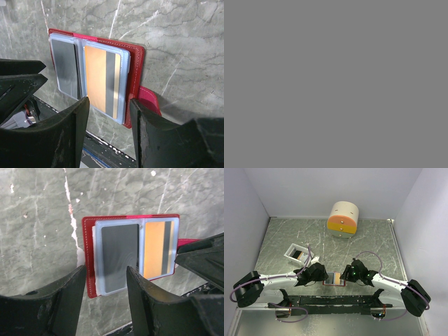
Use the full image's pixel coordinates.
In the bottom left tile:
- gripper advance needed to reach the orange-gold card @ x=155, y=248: 5 cm
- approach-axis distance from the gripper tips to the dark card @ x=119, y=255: 3 cm
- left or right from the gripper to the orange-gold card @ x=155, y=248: Right
